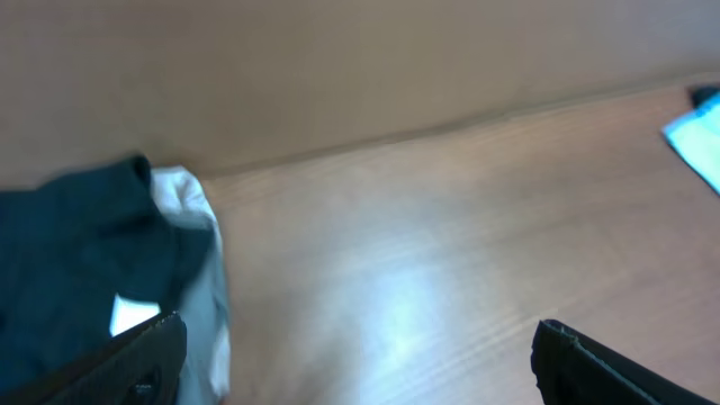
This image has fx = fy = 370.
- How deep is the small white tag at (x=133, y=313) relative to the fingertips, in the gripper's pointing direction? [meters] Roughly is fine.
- around 0.12 m
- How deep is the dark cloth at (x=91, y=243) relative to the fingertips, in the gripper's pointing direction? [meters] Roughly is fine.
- around 0.16 m
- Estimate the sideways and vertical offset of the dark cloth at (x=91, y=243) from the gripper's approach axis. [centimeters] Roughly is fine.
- left 20 cm / down 7 cm
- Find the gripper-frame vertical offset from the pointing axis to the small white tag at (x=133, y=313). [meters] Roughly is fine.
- down 0.11 m
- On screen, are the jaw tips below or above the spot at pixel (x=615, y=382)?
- above
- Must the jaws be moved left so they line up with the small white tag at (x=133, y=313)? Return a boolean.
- true
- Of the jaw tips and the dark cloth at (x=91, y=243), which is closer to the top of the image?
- the dark cloth at (x=91, y=243)
